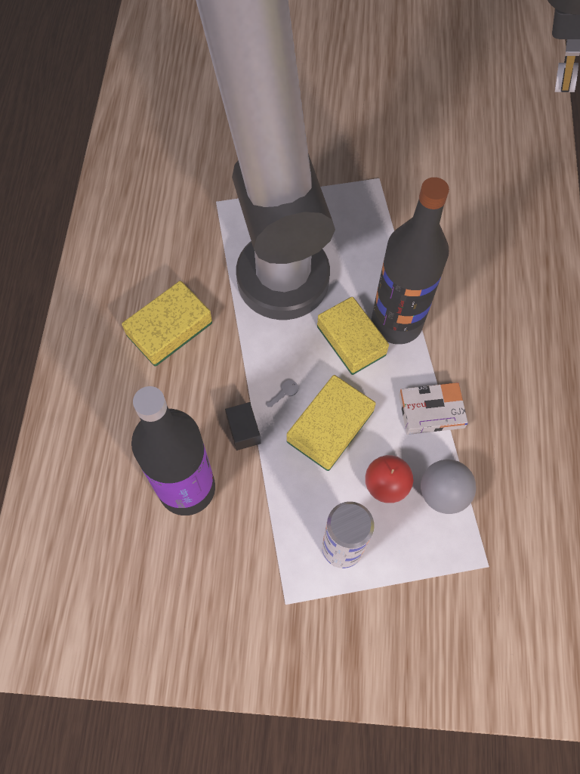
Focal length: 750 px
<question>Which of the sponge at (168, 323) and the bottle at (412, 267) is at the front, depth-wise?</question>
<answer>bottle</answer>
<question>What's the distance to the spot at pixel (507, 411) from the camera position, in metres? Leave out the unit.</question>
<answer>1.037</answer>
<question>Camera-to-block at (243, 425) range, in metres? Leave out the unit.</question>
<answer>0.989</answer>
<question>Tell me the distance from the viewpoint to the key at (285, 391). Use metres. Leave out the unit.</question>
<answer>1.041</answer>
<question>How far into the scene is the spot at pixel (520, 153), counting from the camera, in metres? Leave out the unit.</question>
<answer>1.217</answer>
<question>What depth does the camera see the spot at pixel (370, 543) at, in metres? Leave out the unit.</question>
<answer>0.961</answer>
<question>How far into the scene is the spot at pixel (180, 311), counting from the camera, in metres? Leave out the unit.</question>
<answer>1.055</answer>
